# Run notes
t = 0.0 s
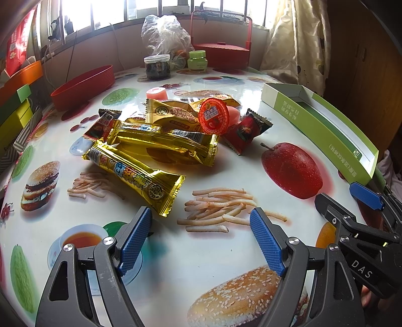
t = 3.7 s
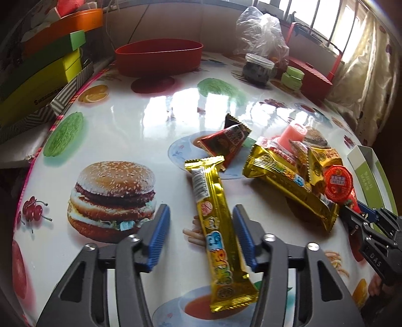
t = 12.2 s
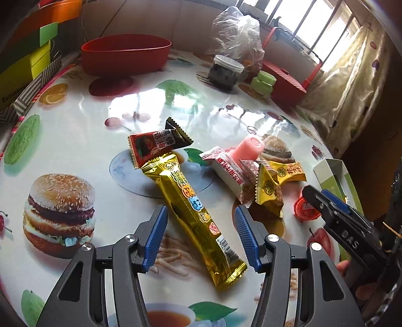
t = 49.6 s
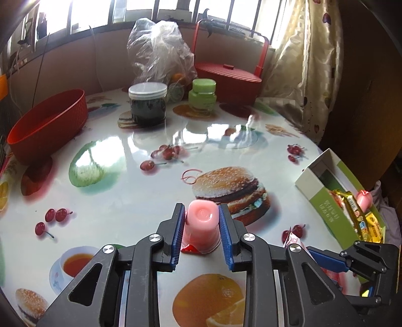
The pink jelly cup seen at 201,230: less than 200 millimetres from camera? yes
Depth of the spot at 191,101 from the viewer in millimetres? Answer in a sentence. The spot at 191,101 appears at a camera distance of 305 millimetres.
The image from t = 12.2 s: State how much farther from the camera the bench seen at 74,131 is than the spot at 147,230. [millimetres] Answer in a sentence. The front-to-back separation from the spot at 147,230 back to the bench seen at 74,131 is 58 millimetres.
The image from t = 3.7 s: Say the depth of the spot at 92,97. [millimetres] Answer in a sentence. The spot at 92,97 sits 212 millimetres from the camera.
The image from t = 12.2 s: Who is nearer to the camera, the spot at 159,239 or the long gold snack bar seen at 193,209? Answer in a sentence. For the spot at 159,239 versus the long gold snack bar seen at 193,209, closer to the camera is the spot at 159,239.
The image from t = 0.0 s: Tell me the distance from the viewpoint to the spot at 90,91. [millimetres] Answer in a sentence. The estimated depth of the spot at 90,91 from the camera is 282 millimetres.
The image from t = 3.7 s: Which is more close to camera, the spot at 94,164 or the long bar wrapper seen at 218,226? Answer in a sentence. Between the long bar wrapper seen at 218,226 and the spot at 94,164, the nearer to the camera turns out to be the long bar wrapper seen at 218,226.
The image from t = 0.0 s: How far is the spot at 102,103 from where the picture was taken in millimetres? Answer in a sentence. As far as I can tell, the spot at 102,103 is 262 millimetres from the camera.
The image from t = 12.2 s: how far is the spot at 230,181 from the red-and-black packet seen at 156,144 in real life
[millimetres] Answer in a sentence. The red-and-black packet seen at 156,144 and the spot at 230,181 are 85 millimetres apart.
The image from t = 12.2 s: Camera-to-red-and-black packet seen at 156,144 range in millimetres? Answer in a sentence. The picture puts the red-and-black packet seen at 156,144 at a depth of 149 millimetres.
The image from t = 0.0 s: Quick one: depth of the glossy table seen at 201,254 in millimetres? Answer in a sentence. The glossy table seen at 201,254 is at a depth of 102 millimetres.
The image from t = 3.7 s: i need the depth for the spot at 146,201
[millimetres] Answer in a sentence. The spot at 146,201 is at a depth of 130 millimetres.
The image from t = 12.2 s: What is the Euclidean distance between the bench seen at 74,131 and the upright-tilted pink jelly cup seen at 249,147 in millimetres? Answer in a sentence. Between the bench seen at 74,131 and the upright-tilted pink jelly cup seen at 249,147, the distance is 212 millimetres.
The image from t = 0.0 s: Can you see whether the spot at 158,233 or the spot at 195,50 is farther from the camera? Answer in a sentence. Of the spot at 158,233 and the spot at 195,50, the camera is farther from the spot at 195,50.
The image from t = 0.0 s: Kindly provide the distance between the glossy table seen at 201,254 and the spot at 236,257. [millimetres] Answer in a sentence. Measured in 3D, the distance from the glossy table seen at 201,254 to the spot at 236,257 is 27 millimetres.
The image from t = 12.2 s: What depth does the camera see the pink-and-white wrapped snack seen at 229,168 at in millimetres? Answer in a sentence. The distance from the camera to the pink-and-white wrapped snack seen at 229,168 comes out to 158 millimetres.
